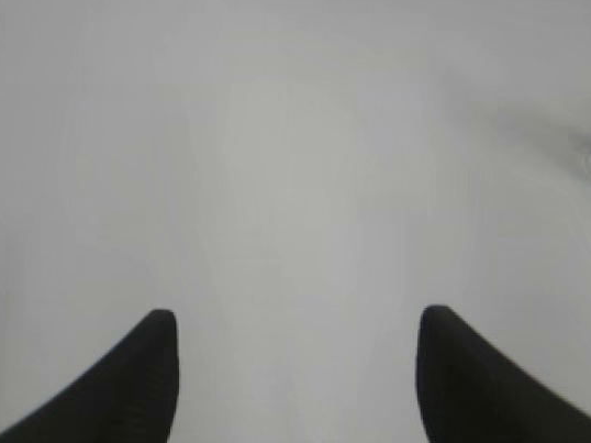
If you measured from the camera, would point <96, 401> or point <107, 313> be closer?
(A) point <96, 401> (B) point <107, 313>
A
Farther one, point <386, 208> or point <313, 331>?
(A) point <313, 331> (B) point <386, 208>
B
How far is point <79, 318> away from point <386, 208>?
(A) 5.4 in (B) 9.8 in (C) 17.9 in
B
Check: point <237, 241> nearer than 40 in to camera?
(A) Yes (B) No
A
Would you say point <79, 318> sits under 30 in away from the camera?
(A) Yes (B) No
A
